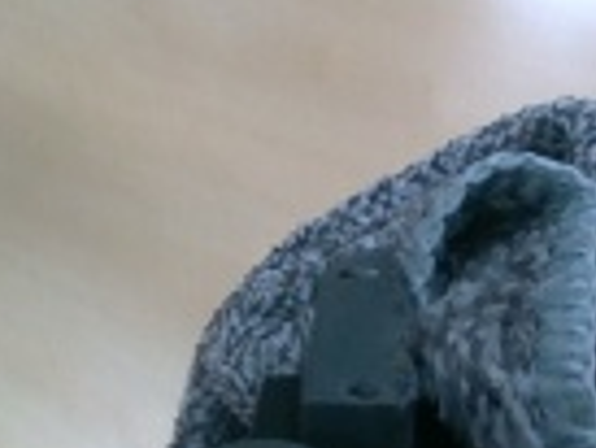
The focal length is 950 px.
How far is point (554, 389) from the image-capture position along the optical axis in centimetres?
7.6

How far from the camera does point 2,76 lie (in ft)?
1.061

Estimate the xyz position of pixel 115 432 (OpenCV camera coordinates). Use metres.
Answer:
(-0.037, 0.043, 0.198)

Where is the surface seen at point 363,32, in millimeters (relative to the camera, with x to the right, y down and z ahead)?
(23, -66, 329)

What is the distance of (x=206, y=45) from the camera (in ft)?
1.081

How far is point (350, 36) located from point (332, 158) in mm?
72

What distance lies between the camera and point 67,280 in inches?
9.36

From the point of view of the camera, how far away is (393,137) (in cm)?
27.5

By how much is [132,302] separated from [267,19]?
14.8 centimetres

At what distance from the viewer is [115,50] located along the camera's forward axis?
33.2 cm

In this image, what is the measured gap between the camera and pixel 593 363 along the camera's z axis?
0.079 metres

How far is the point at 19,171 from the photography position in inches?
10.93

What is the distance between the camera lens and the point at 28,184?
0.272m

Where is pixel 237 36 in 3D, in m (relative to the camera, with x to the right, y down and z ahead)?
(-0.020, -0.064, 0.332)
